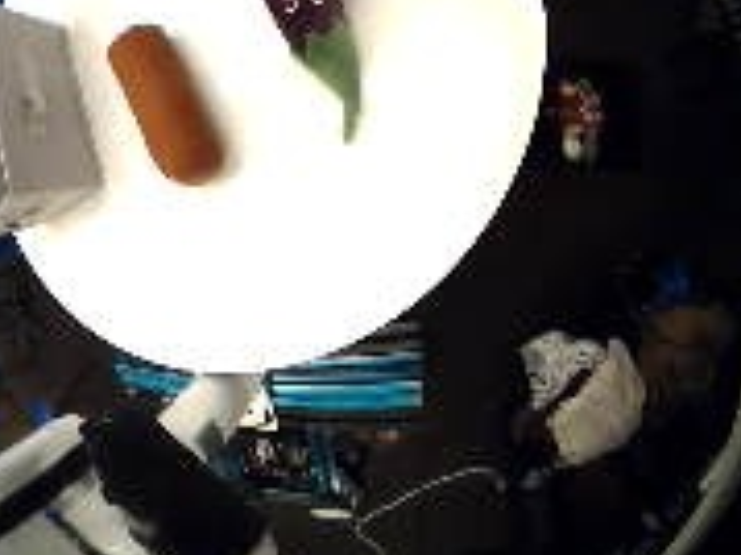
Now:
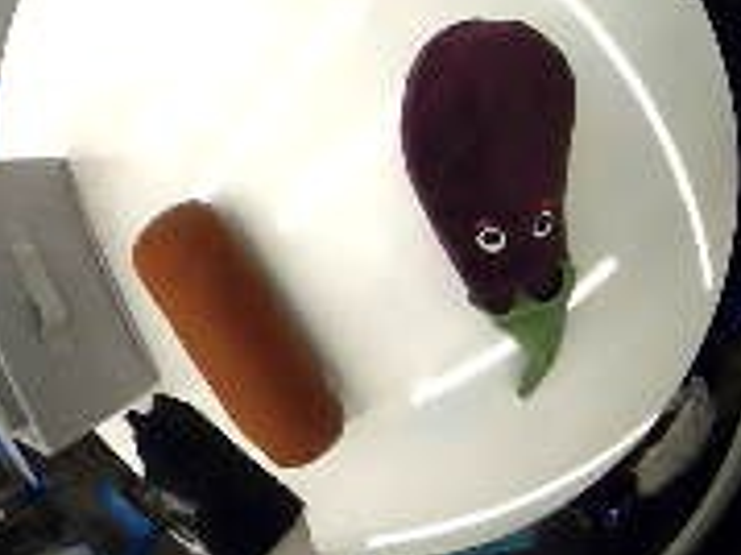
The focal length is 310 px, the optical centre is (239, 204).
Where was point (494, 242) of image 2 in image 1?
[292, 6]
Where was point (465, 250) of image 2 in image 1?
[281, 16]
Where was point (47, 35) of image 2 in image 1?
out of view
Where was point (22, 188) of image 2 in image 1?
[33, 31]
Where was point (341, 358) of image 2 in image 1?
[229, 125]
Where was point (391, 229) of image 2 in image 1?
[262, 38]
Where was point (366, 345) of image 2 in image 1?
[244, 113]
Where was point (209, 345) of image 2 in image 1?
[145, 86]
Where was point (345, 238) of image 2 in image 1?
[237, 45]
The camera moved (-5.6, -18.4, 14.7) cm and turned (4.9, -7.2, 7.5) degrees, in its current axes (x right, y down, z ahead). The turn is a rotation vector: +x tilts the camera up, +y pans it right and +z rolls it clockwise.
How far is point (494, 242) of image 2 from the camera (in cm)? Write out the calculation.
Same point in image 1: (292, 6)
Lens distortion: too large to triangulate
Depth by eye ≈ 11.5 cm
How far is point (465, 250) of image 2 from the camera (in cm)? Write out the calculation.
Same point in image 1: (281, 16)
Lens distortion: too large to triangulate
Depth by eye ≈ 12.7 cm
